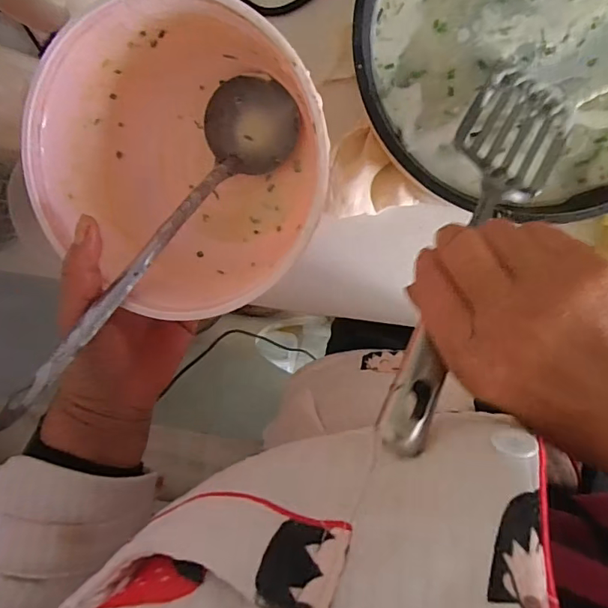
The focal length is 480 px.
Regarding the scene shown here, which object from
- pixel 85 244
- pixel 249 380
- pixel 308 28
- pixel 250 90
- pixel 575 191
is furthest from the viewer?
pixel 249 380

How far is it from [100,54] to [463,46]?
260mm

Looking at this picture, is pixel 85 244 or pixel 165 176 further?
pixel 165 176

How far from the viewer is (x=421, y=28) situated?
0.354 meters

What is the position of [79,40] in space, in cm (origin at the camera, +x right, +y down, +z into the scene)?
(-12.4, -14.6, 25.6)

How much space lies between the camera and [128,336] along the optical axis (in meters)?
0.312

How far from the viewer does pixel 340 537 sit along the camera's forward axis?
0.174m

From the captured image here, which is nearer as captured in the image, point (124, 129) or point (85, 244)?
point (85, 244)

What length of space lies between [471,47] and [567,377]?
27.9 cm

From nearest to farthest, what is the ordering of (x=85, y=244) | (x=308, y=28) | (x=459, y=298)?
(x=459, y=298)
(x=85, y=244)
(x=308, y=28)

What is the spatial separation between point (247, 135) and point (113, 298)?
0.146 metres

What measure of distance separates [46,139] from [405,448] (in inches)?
10.32

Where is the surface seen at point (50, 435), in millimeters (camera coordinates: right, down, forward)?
(-152, 77, 300)

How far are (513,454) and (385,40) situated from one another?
31.6 centimetres

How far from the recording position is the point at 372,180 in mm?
416

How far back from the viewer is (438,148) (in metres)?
0.373

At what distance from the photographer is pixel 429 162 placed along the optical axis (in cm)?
37.6

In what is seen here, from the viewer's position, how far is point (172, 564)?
0.168 m

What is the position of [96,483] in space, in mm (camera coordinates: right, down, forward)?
(-121, 104, 294)

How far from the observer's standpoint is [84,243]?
267mm

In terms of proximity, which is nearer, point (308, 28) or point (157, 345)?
point (157, 345)

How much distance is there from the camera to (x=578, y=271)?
0.637 ft

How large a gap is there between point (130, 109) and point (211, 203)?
8.4cm
